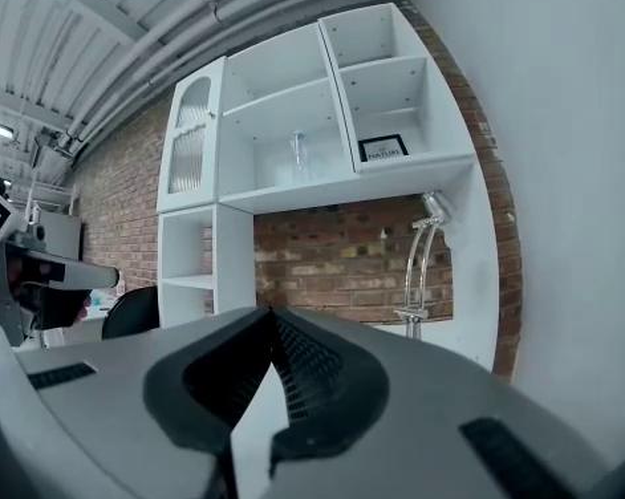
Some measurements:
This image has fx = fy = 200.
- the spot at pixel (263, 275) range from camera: 84.1cm
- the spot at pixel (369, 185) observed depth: 51.6cm
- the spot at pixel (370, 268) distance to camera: 74.1cm
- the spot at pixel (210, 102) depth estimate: 54.1cm
